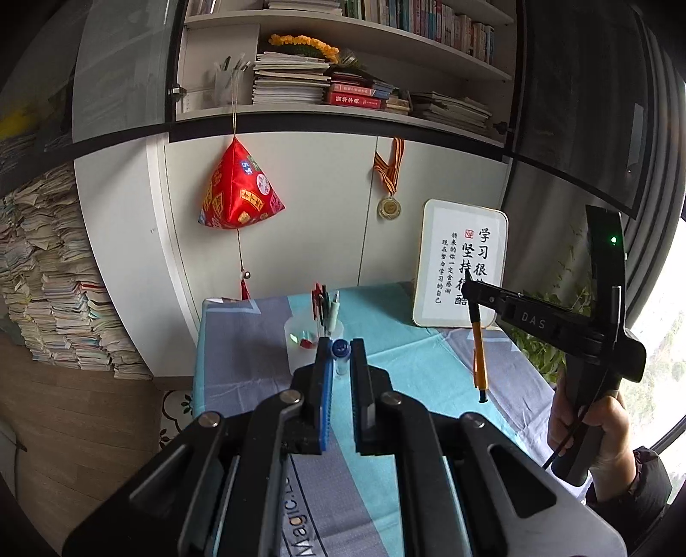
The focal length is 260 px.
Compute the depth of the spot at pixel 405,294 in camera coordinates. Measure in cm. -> I'd say 56.6 cm.
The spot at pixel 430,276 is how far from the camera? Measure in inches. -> Roughly 18.4 in from the viewpoint.
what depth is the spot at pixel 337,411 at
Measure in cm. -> Its depth is about 33.0 cm.
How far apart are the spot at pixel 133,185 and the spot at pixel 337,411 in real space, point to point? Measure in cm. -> Around 60.4 cm, point to point.
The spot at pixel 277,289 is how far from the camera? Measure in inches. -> 30.0 in from the camera.
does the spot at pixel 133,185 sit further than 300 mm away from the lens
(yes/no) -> Yes.
